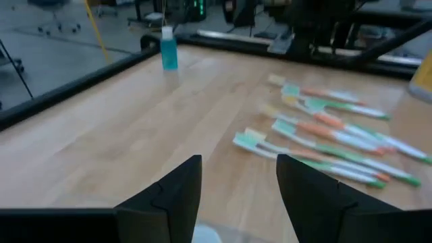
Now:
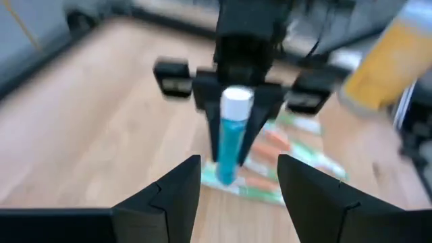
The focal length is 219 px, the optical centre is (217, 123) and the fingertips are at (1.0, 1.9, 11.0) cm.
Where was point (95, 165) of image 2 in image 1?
[142, 130]
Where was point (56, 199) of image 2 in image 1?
[103, 151]
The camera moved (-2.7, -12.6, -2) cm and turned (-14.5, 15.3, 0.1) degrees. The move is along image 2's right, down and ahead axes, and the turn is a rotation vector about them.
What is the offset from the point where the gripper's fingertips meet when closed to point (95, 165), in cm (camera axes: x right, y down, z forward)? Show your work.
In image 1: (142, 130)
Lens distortion: small
Corrected for the turn = (142, 130) rotated by (14.5, -15.3, -0.1) degrees = (65, 70)
Shift in y = 70 - 165 = -95 px
Pixels from centre = 70 - 123 = -53 px
Depth = (focal length · move down - pixels from centre · move ahead) / shift = (219 · (-12.6) - (-53) · (-2)) / (-95) = (-2759.4 - 106) / (-95) = -2865.4 / (-95) = 30.2 cm
Right of the camera ≈ -17.0 cm
Down from the camera ≈ 5.8 cm
From the fingertips = (right, down, depth) - fingertips = (-17.0, 5.8, 30.2) - (1.0, 1.9, 11.0) = (-18.0, 3.9, 19.2) cm
Between the fingers? no
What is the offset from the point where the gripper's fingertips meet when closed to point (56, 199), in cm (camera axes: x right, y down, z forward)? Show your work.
In image 1: (103, 151)
Lens distortion: small
Corrected for the turn = (103, 151) rotated by (14.5, -15.3, -0.1) degrees = (14, 95)
Shift in y = 95 - 199 = -104 px
Pixels from centre = 95 - 123 = -28 px
Depth = (focal length · move down - pixels from centre · move ahead) / shift = (219 · (-12.6) - (-28) · (-2)) / (-104) = (-2759.4 - 56) / (-104) = -2815.4 / (-104) = 27.1 cm
Right of the camera ≈ -20.2 cm
Down from the camera ≈ 9.5 cm
From the fingertips = (right, down, depth) - fingertips = (-20.2, 9.5, 27.1) - (1.0, 1.9, 11.0) = (-21.2, 7.6, 16.1) cm
Between the fingers? no
